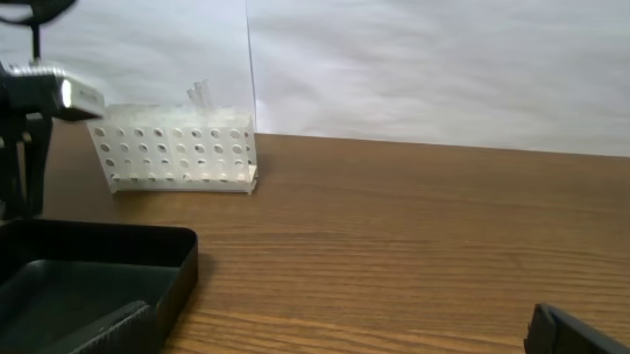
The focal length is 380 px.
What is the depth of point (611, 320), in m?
0.321
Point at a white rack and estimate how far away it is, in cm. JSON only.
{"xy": [171, 148], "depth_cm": 45.4}
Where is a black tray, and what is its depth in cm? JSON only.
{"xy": [65, 269], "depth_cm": 35.6}
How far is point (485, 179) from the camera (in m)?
0.527
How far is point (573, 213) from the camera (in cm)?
46.1
